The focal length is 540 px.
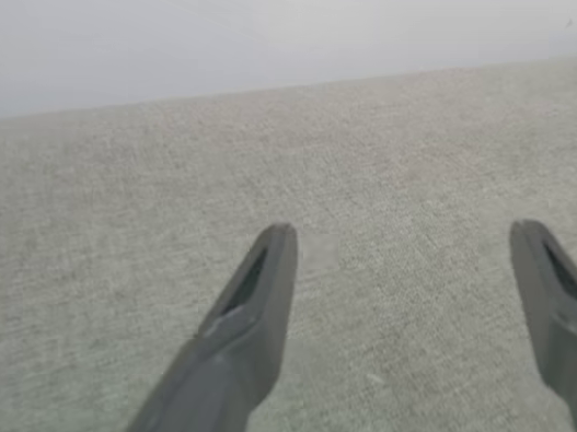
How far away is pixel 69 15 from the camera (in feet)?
1.24

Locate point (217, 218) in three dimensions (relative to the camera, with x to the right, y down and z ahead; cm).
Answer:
(-2.4, 0.0, 19.8)

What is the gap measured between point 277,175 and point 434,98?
0.10 metres

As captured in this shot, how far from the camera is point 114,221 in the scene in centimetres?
19.9

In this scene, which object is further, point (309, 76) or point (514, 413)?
point (309, 76)

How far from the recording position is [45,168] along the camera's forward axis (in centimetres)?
22.5

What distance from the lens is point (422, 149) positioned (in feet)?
0.75

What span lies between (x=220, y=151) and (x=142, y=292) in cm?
7.7

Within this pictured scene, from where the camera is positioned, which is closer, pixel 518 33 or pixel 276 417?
pixel 276 417

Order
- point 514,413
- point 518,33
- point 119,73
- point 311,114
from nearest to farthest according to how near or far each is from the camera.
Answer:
1. point 514,413
2. point 311,114
3. point 119,73
4. point 518,33

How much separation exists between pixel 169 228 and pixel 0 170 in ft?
0.25

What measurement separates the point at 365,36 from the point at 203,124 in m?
0.27

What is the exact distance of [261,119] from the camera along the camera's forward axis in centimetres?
25.2

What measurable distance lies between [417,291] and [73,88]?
1.078 feet

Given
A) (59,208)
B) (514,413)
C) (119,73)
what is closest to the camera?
(514,413)

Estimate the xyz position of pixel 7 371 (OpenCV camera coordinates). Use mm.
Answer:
(-70, 39, 156)

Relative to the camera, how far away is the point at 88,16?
0.38 meters

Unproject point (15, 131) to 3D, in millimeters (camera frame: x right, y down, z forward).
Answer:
(-112, -36, 247)

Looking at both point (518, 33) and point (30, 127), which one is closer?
point (30, 127)

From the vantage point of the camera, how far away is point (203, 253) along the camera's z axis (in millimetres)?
184

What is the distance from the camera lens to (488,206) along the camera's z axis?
197mm

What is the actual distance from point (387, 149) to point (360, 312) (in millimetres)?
90

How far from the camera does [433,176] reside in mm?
213
